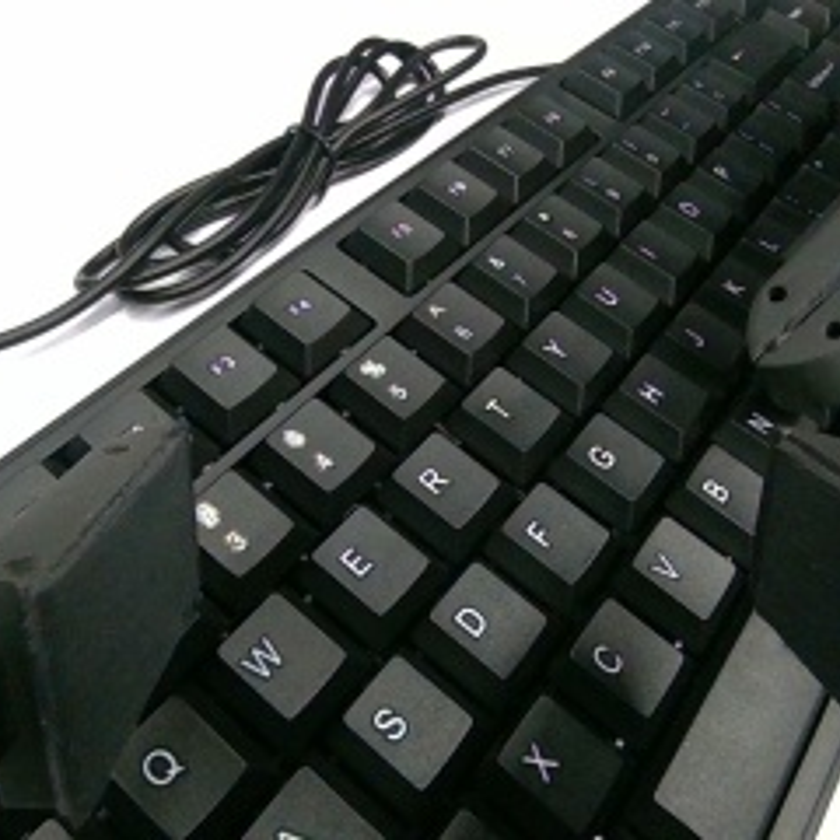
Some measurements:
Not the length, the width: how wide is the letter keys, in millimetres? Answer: 18 millimeters
